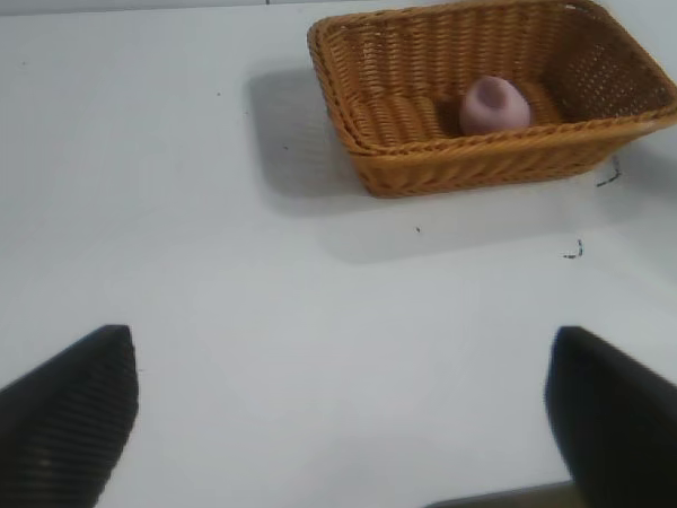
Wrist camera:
<question>Give me the difference in range between the point at (x=334, y=150) and the basket seen at (x=488, y=152), the first being farther. A rough figure will do.</question>
<answer>97 millimeters</answer>
<question>camera to the peach seen at (x=494, y=103) distance pls
A rough figure will do.</question>
<answer>471 millimeters</answer>
<question>What's nearer the camera in this picture, the point at (x=381, y=209) or the point at (x=317, y=97)?</question>
<answer>The point at (x=381, y=209)</answer>
<question>Is the point at (x=539, y=269) in front of the point at (x=416, y=130), as seen from the camera? (Y/N)</question>
<answer>Y</answer>
<question>Determine whether the point at (x=612, y=168) is located at a distance greater than 1000 millimeters from the camera. (Y/N)</question>
<answer>N</answer>
<question>Depth estimate for the point at (x=304, y=147), please. A rough figure will do.</question>
<answer>502 millimeters</answer>
